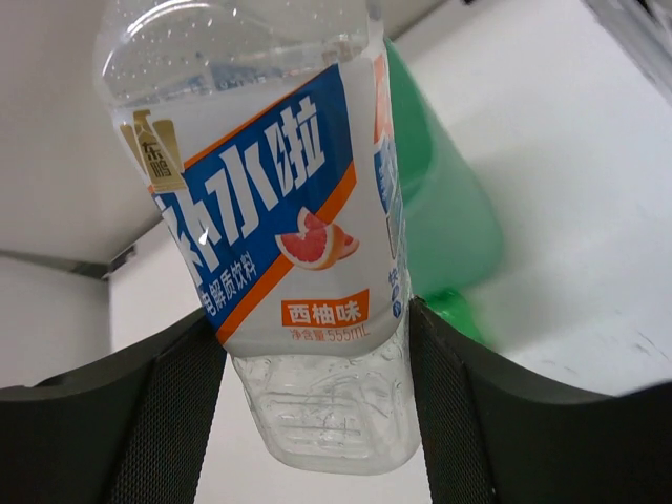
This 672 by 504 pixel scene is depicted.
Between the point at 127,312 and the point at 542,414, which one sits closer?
the point at 542,414

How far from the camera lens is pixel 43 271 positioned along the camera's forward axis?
978mm

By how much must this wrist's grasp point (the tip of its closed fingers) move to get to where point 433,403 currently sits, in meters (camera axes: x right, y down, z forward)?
(0.031, 0.021, -0.044)

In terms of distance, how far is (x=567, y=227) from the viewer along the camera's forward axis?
0.471m

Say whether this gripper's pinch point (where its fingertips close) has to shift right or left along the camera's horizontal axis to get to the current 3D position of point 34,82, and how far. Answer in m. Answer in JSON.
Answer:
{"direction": "left", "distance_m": 0.436}

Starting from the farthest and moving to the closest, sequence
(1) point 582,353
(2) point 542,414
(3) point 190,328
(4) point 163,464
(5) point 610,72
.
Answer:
(5) point 610,72
(1) point 582,353
(3) point 190,328
(4) point 163,464
(2) point 542,414

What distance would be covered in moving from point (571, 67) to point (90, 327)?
44.02 inches

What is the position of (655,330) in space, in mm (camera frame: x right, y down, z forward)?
(318, 71, 404)

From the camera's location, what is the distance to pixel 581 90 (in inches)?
19.52

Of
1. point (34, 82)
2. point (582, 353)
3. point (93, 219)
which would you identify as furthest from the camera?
point (93, 219)

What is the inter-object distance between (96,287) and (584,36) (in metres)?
1.155

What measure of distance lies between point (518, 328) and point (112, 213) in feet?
2.783

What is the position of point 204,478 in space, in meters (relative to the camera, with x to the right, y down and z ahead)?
(-0.229, 0.380, 0.704)

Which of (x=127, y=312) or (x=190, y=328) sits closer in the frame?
(x=190, y=328)

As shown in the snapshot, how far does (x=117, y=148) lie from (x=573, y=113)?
73.4cm

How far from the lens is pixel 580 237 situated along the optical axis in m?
0.461

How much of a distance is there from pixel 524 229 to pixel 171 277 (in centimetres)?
71.2

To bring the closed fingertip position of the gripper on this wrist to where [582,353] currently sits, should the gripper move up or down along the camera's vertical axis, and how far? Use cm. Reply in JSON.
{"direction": "down", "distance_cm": 8.5}

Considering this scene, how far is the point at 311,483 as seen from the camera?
58.4cm

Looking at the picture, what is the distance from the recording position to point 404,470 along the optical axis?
1.683 feet

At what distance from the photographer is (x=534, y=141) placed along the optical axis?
51.5cm

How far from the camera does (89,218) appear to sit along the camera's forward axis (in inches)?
35.60

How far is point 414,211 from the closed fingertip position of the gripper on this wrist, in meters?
0.209

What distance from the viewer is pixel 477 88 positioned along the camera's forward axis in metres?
0.577

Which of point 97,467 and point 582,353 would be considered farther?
point 582,353

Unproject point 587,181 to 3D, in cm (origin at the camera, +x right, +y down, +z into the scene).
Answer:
(29.0, -8.9, 47.0)

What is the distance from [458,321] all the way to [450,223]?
142 millimetres
